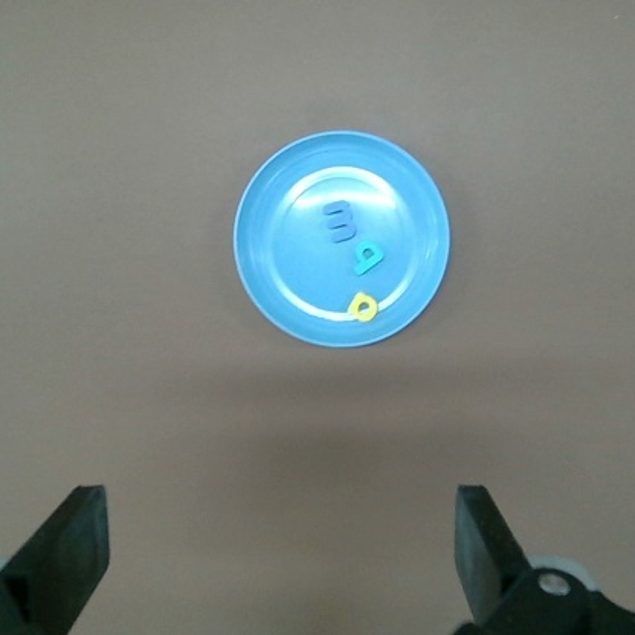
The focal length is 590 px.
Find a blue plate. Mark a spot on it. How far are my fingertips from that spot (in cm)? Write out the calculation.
Where the fingertips would meet: at (283, 499), depth: about 16.4 cm
Blue plate: at (341, 222), depth: about 55.6 cm
Forward = object depth - fingertip depth = 55.6 - 16.4 = 39.2 cm
Right of the fingertips: about 2.9 cm
Down from the fingertips: about -11.2 cm
Distance = sqrt(forward^2 + right^2 + down^2) = sqrt(39.2^2 + 2.9^2 + (-11.2)^2) = 40.9 cm
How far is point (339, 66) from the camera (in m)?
0.553
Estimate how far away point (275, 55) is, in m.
0.557
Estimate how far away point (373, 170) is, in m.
0.548
